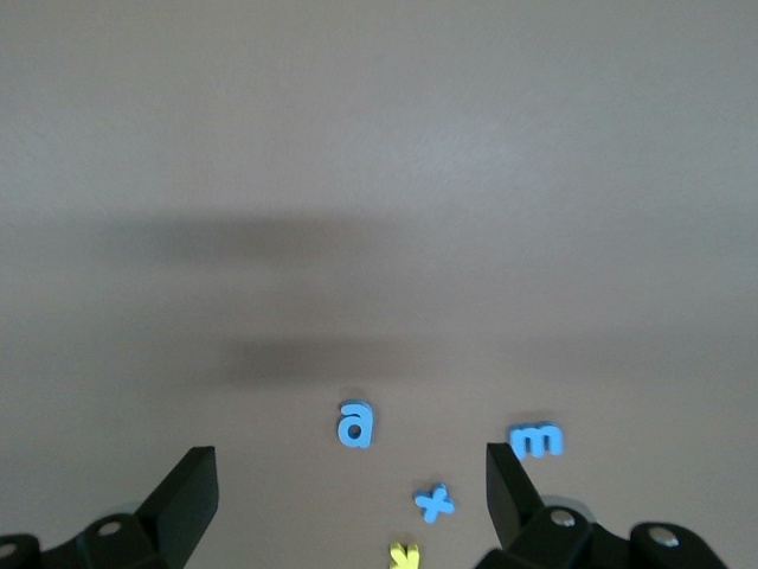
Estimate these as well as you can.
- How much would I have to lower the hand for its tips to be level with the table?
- 15.5 cm
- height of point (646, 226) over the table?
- 0.0 cm
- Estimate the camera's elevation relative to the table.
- 30.5 cm
